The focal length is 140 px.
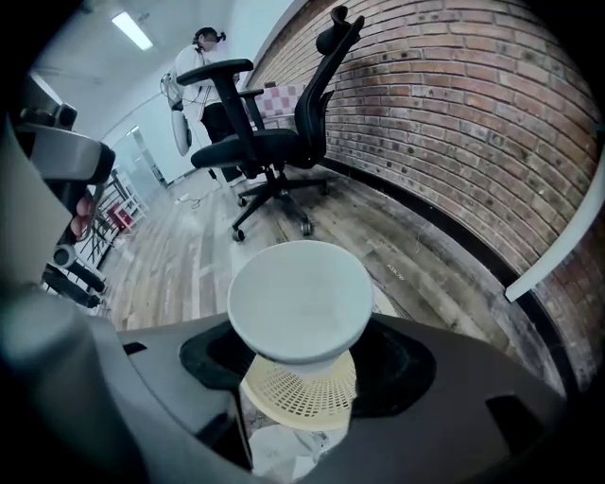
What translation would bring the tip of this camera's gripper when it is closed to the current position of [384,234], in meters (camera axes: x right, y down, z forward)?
(0.391, -0.074, 0.514)

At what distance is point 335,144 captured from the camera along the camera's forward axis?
1.03 m

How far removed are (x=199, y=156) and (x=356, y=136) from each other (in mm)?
921

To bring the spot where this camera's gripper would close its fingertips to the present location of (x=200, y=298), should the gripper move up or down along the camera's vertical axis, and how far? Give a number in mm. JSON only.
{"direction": "down", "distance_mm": 218}

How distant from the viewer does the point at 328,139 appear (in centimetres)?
106.4

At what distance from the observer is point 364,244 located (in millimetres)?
605

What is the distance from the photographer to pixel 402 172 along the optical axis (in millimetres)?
654

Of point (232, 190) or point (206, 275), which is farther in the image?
point (232, 190)

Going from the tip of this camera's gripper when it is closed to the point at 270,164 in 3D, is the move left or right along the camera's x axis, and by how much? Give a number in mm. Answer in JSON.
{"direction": "left", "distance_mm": 122}

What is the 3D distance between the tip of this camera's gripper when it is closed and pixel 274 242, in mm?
619

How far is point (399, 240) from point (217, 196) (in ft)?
5.18

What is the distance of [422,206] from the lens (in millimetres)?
625

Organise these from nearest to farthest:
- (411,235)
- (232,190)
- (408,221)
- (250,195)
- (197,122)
(411,235) < (408,221) < (250,195) < (232,190) < (197,122)

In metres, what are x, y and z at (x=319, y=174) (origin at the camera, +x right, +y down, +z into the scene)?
(0.152, -0.580, 1.202)

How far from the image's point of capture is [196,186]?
1.85 m

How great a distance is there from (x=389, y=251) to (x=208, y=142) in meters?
4.10

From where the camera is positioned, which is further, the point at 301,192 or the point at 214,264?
the point at 301,192

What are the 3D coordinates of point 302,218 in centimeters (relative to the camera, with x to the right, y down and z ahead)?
(0.0, -9.8, 66.9)

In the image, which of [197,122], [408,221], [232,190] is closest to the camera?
[408,221]

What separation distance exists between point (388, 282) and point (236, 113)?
0.77 metres

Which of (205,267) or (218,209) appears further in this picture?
(218,209)

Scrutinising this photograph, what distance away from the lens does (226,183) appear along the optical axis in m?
1.53

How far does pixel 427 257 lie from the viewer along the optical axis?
0.49 metres

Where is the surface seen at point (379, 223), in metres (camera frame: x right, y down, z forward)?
(0.391, -0.081, 0.675)

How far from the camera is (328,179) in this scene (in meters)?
1.10

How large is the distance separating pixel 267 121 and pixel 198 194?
4.311ft

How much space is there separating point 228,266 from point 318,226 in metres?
0.50
